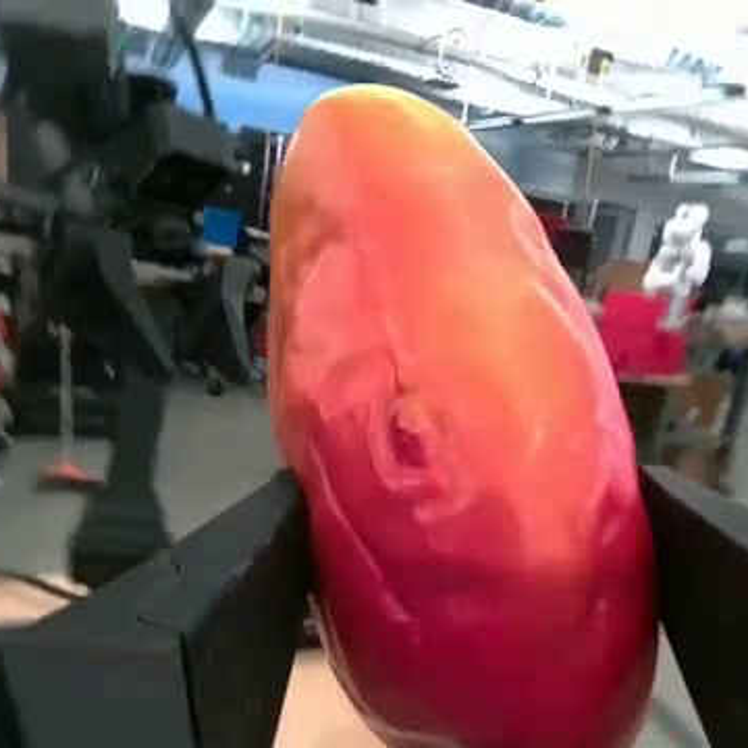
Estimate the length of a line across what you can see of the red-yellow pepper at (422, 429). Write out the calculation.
Real size: about 5.1 cm
Opposite edges: (282, 460), (618, 388)
Apparent size = sqrt((618 - 282)^2 + (460 - 388)^2) = 344 px
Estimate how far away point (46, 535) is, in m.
2.404
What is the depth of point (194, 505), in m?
2.790
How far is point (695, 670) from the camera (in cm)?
8.6
